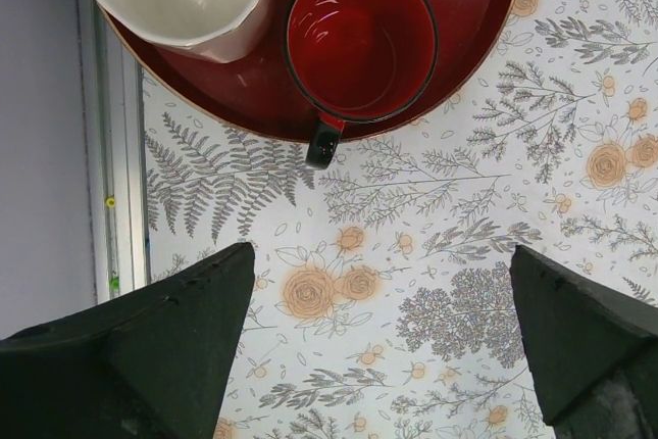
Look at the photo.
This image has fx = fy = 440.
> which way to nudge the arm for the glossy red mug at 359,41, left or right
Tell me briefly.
The glossy red mug at 359,41? left.
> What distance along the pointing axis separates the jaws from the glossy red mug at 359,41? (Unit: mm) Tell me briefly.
Around 215 millimetres to go.
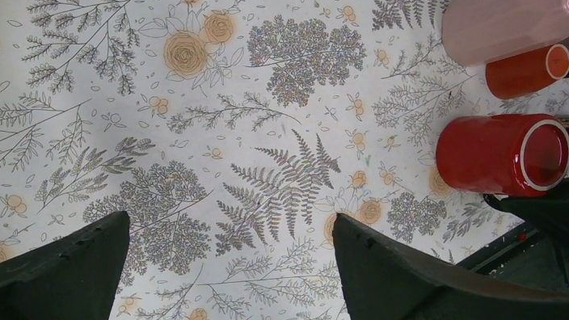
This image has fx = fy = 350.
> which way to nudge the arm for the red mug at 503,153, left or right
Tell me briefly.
The red mug at 503,153? right.
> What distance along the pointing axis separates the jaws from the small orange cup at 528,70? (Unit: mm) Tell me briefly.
Around 254 millimetres to go.
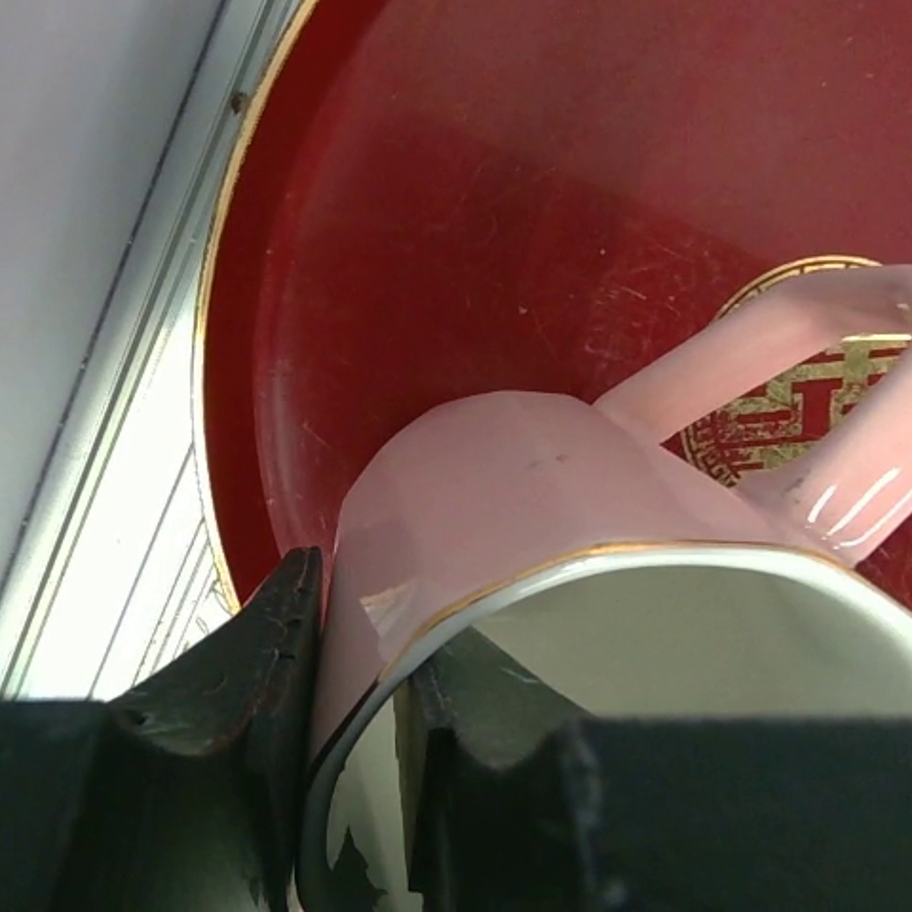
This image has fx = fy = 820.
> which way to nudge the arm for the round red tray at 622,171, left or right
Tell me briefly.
The round red tray at 622,171? right.
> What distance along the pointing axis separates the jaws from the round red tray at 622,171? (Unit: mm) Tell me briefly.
Around 92 millimetres to go.
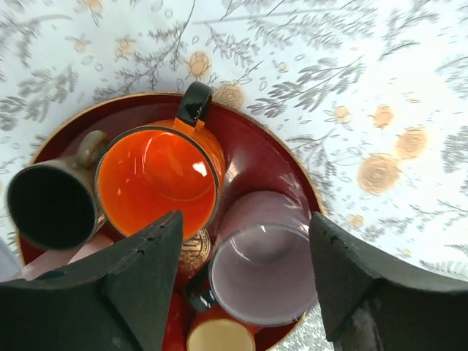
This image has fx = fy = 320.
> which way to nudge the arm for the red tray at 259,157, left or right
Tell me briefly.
The red tray at 259,157? right.
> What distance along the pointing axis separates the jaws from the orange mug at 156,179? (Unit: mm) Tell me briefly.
Around 108 millimetres to go.
